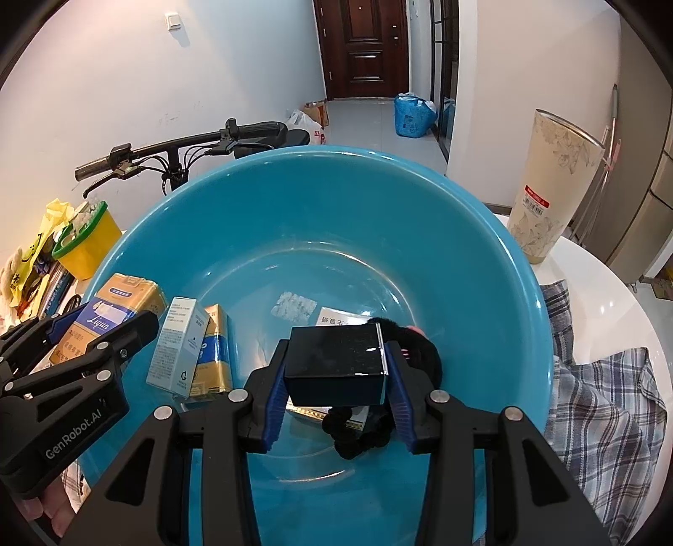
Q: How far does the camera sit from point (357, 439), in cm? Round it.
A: approx. 14 cm
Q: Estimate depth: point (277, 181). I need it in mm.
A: approx. 246 mm
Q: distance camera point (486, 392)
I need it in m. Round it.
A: approx. 0.11 m
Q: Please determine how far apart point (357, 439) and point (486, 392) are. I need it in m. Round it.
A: approx. 0.09 m
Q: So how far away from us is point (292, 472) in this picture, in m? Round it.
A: approx. 0.15 m
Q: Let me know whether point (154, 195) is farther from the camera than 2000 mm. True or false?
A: false
